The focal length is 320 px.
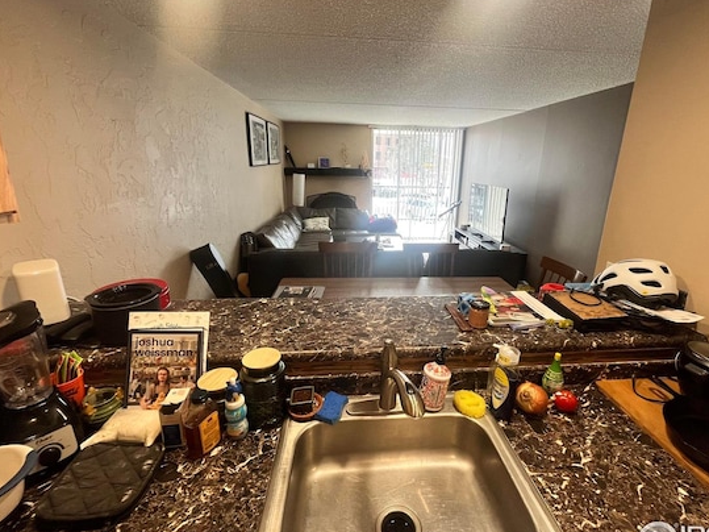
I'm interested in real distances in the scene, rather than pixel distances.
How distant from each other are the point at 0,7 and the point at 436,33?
5.57 ft

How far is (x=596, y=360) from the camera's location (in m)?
0.98

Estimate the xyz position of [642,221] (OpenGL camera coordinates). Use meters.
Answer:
(1.16, 0.18, -1.19)

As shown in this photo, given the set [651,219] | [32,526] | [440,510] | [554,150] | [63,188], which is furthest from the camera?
[554,150]

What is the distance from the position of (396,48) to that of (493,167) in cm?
355

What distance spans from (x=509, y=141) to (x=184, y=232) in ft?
13.9

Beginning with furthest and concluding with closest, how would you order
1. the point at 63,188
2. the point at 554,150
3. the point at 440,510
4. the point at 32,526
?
the point at 554,150
the point at 63,188
the point at 440,510
the point at 32,526

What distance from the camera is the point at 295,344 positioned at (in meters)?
0.96

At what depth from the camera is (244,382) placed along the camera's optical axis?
834 millimetres

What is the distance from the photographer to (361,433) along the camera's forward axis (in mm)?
892

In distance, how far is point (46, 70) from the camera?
1.26 meters

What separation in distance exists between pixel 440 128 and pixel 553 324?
5.94 metres

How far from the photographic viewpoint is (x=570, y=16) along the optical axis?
1342mm

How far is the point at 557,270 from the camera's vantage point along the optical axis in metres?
2.58

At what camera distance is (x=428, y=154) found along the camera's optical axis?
6395 mm

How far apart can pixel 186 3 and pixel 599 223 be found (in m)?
3.27

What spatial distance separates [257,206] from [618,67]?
149 inches

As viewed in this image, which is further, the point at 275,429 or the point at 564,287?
the point at 564,287

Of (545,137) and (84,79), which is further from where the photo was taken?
(545,137)

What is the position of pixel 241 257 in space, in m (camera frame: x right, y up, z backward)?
(-1.22, 0.10, -3.60)

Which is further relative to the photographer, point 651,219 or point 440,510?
point 651,219

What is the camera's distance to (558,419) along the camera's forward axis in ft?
2.80

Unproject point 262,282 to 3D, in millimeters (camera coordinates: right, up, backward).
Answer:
(-856, -148, -3118)
